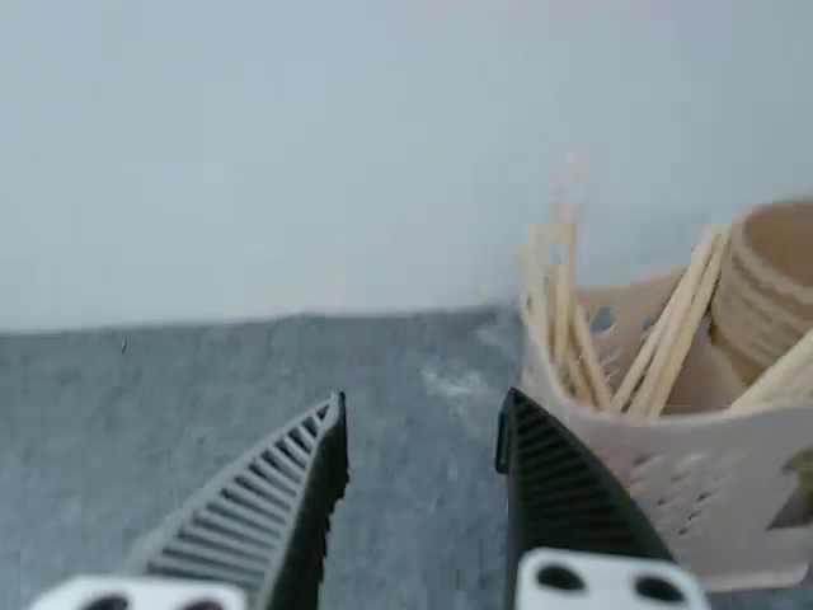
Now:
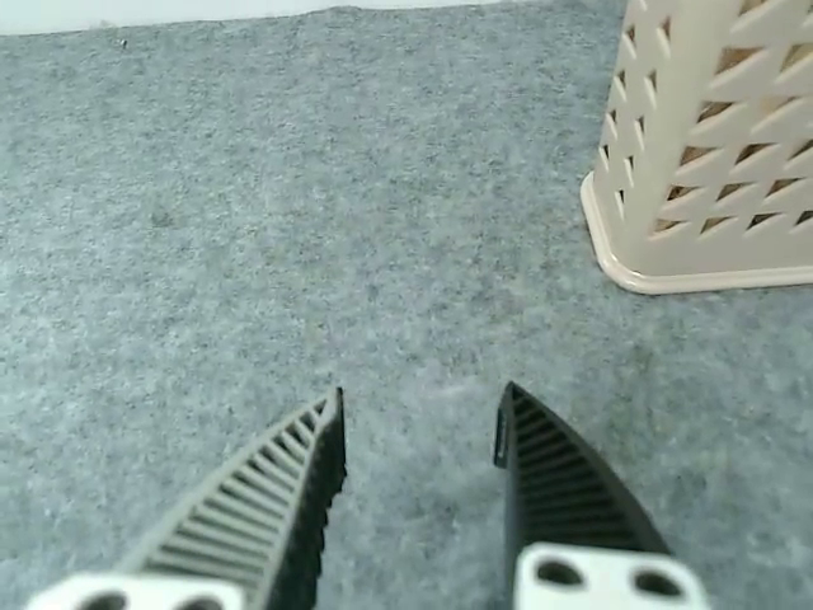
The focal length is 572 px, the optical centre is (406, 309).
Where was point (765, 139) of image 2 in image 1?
hidden
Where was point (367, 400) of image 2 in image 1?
out of view
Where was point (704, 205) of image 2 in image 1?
hidden
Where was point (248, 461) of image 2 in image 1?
on the gripper
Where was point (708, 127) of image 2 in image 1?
hidden
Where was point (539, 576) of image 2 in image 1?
on the gripper
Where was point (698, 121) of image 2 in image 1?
hidden
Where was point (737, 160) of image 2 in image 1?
hidden
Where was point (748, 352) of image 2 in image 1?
out of view
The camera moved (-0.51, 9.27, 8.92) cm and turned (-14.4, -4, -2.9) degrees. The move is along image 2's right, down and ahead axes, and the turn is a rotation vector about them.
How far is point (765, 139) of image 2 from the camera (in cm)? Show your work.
Match in image 1: hidden, so can't triangulate
Estimated depth ≈ 17.7 cm
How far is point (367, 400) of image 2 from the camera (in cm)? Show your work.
Match in image 1: out of view, so can't triangulate
Estimated depth ≈ 20.7 cm
